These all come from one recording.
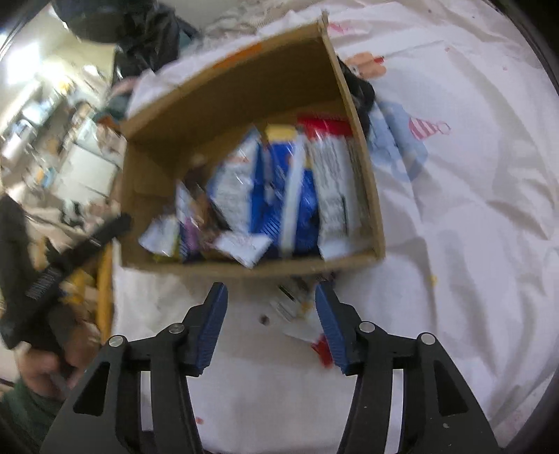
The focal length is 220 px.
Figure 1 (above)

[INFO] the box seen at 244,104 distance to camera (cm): 21.7
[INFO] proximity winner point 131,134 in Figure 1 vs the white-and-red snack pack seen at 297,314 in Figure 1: white-and-red snack pack seen at 297,314 in Figure 1
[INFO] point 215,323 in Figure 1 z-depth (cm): 9.1
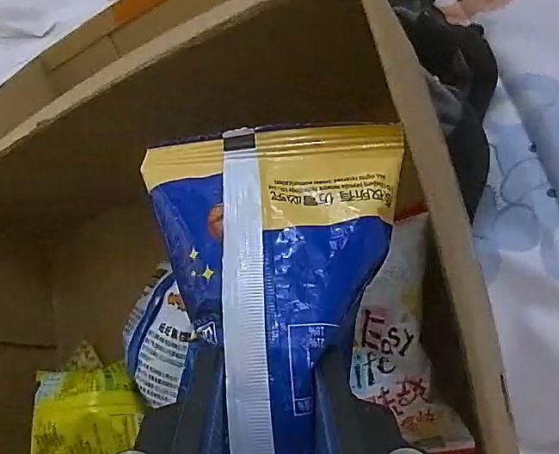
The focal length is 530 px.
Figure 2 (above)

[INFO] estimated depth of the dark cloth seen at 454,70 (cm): 26.5
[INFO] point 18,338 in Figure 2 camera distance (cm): 31.1
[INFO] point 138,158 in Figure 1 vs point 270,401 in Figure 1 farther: point 138,158 in Figure 1
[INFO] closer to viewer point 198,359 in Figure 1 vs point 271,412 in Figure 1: point 198,359 in Figure 1
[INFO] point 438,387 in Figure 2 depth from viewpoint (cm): 19.7
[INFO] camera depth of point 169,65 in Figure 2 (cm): 20.2
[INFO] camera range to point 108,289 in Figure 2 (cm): 32.2
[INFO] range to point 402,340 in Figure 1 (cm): 6.5
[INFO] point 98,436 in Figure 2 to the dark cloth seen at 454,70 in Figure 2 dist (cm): 26.4
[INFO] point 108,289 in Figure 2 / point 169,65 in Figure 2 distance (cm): 17.1
